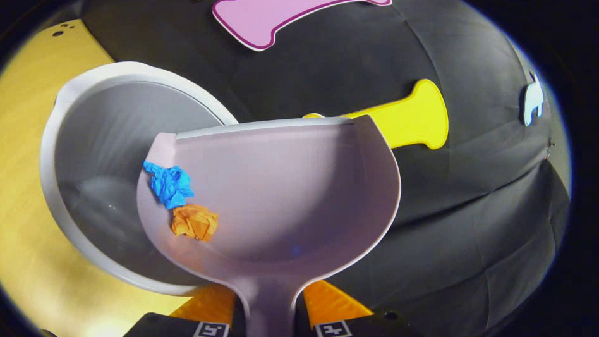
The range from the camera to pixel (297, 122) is 0.17 m.
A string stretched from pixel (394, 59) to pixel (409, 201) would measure 0.37 m.
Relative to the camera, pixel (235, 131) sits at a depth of 0.17 m.
